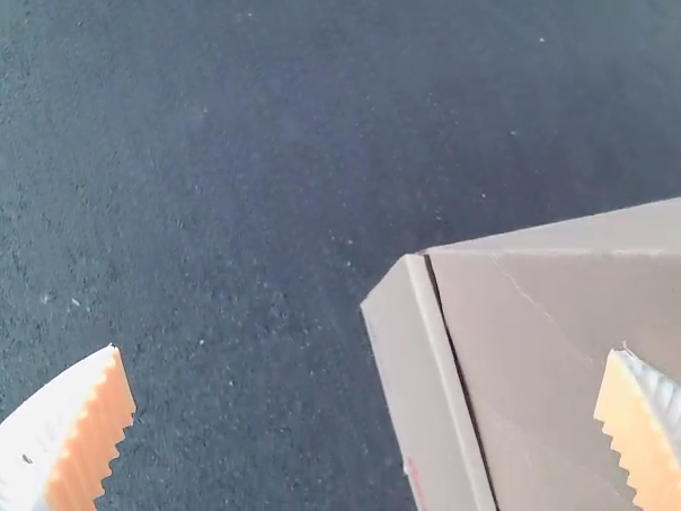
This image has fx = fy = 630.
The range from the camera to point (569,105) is 33 cm.
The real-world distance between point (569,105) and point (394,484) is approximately 23 cm.
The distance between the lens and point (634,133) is 33 cm.
